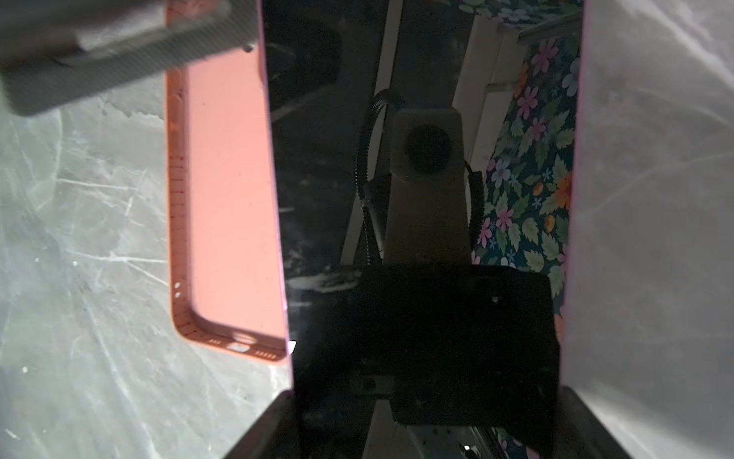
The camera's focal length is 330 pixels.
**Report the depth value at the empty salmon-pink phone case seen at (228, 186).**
16.2 centimeters

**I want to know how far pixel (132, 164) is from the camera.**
19.4 centimeters

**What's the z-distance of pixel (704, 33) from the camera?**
7.6 centimeters

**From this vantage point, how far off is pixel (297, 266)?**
9.0 centimeters

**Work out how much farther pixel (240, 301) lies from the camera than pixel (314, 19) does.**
7.8 centimeters

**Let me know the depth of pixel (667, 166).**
8.3 centimeters

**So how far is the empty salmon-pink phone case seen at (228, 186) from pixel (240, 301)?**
4.9 centimeters

